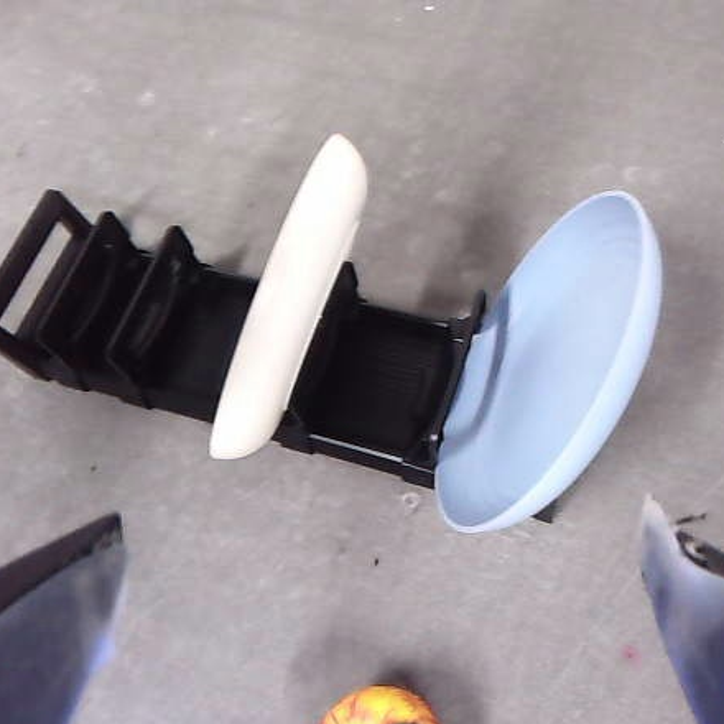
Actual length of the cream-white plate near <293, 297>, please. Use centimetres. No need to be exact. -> Approximately 18 centimetres.
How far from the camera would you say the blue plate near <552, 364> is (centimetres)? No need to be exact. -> It's about 43 centimetres away.
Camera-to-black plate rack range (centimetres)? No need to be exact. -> 51 centimetres, roughly.
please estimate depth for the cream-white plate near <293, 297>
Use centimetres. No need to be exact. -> Approximately 35 centimetres.
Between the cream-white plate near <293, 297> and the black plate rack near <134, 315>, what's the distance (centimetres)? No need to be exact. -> Straight line: 21 centimetres.
